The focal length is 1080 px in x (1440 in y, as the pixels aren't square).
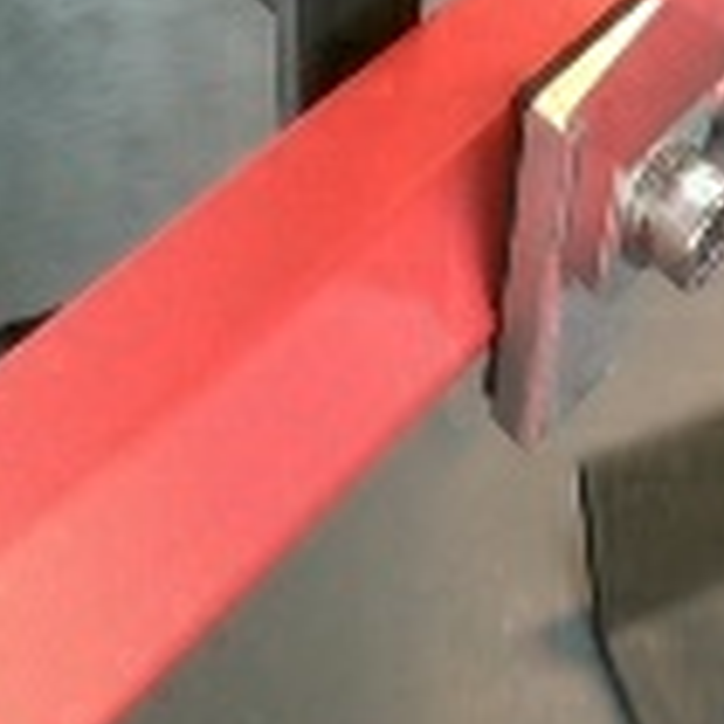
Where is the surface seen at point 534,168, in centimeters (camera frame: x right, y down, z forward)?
(1.9, -1.6, 12.3)

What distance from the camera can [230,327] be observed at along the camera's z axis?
0.385 ft

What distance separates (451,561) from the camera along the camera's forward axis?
33.7 centimetres

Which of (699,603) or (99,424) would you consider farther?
(699,603)

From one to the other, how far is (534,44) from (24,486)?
78 mm

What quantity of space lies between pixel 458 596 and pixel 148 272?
0.224 metres

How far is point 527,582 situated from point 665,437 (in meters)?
0.054

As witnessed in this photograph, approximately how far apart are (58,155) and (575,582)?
204 mm

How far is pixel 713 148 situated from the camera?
0.446m

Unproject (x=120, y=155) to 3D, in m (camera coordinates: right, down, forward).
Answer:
(-0.083, -0.053, 0.381)

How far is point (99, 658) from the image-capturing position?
11.1 centimetres

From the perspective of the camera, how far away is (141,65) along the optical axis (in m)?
0.382

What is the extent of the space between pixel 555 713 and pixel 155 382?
0.741 ft

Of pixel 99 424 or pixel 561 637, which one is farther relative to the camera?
pixel 561 637

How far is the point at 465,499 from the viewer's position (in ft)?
1.148

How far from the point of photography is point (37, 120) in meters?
0.373

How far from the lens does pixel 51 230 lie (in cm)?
37.6

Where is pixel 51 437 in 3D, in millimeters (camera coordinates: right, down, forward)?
(-31, 6, 109)

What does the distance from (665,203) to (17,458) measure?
2.81 inches

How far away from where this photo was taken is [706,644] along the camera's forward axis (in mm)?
316
